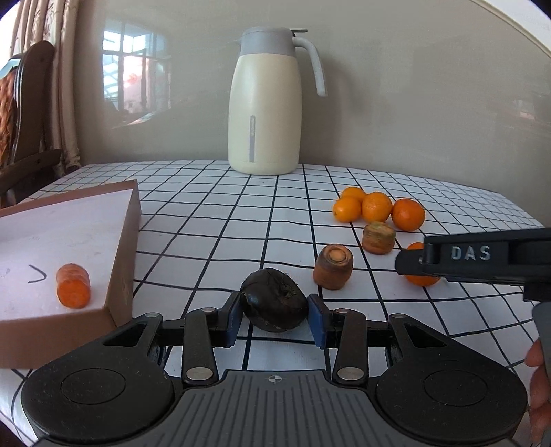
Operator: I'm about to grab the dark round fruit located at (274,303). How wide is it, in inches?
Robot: 1.3 inches
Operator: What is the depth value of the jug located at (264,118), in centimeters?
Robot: 38.5 centimeters
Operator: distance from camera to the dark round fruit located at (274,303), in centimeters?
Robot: 13.0 centimeters
